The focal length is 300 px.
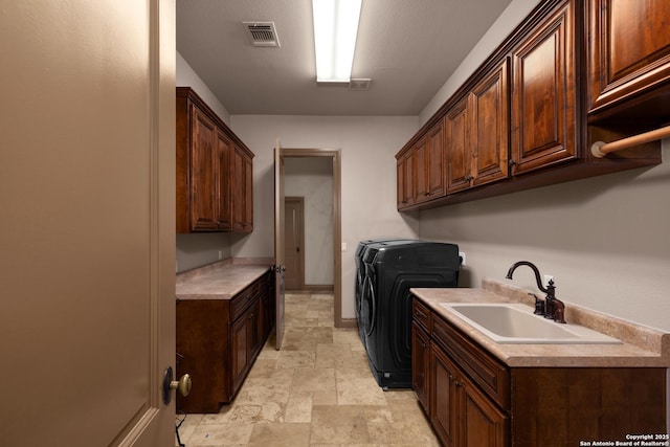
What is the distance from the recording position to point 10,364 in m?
0.38

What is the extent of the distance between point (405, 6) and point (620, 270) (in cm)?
207

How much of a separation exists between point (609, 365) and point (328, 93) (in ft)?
10.8

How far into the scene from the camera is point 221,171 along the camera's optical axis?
9.57 ft

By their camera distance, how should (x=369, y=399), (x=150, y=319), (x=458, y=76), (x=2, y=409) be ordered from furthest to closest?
1. (x=458, y=76)
2. (x=369, y=399)
3. (x=150, y=319)
4. (x=2, y=409)

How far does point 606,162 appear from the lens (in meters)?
1.21

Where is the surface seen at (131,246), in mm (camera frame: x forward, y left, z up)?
(643, 430, -49)

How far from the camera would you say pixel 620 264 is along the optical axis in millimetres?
1372

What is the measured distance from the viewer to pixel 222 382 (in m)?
2.26

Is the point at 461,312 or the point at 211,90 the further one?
the point at 211,90

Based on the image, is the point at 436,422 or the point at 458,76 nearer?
the point at 436,422

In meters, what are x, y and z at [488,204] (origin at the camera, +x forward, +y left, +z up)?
(2.47, -1.24, 0.15)

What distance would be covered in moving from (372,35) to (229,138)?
168cm

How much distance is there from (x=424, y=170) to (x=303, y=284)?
4379 millimetres

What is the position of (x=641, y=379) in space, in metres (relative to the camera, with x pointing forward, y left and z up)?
(1.14, -1.15, -0.58)

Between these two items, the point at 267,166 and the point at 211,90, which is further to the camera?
the point at 267,166

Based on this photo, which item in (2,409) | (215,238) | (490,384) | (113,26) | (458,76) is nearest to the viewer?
(2,409)

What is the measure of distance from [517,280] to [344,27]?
7.28 feet

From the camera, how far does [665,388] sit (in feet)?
3.72

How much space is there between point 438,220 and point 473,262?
928 millimetres

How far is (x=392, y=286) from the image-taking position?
2.64 m

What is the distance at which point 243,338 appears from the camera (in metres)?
2.61

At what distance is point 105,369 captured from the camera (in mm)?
561
